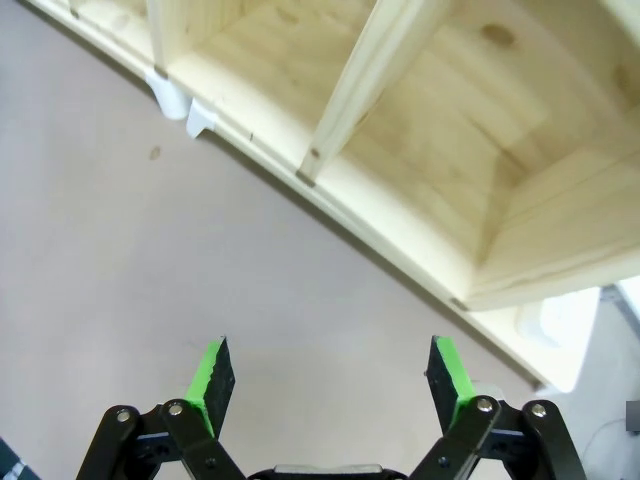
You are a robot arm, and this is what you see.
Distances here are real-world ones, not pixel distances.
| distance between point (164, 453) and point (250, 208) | 0.294 metres |
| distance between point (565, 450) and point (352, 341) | 0.295 metres |
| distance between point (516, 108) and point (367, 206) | 0.194 metres |
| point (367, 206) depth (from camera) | 0.319 metres |
